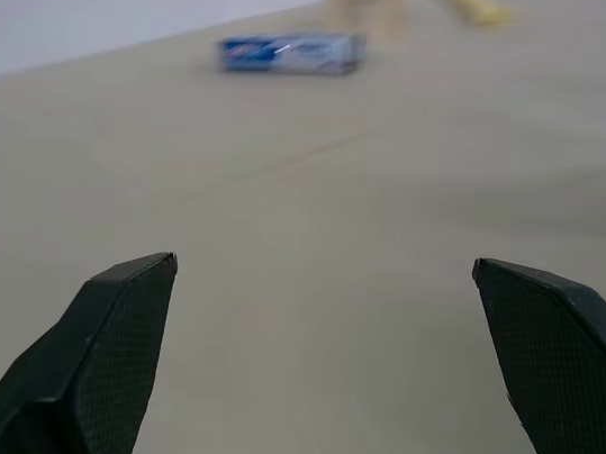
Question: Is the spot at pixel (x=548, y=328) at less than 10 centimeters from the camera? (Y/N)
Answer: Y

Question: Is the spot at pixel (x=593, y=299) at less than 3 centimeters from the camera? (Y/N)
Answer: N

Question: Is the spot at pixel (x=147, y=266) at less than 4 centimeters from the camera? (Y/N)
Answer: N

